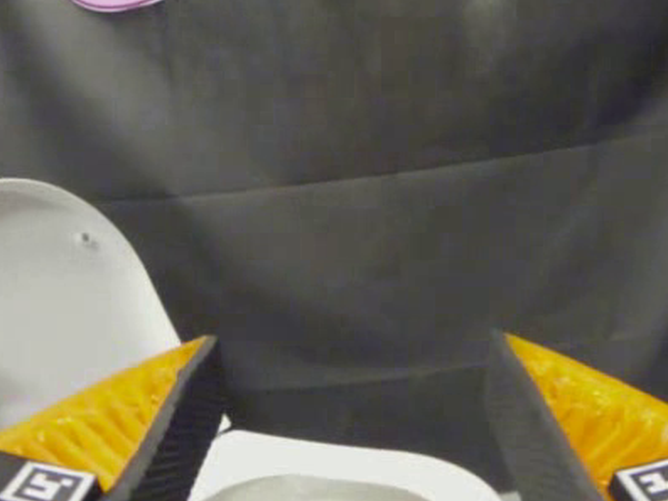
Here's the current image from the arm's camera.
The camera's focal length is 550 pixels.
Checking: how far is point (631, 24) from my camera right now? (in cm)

68 cm

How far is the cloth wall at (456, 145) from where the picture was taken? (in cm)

76 cm

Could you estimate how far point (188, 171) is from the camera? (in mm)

771 mm

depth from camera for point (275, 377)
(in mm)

872 mm

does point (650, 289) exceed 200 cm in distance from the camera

Nope

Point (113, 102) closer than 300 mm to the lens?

Nope

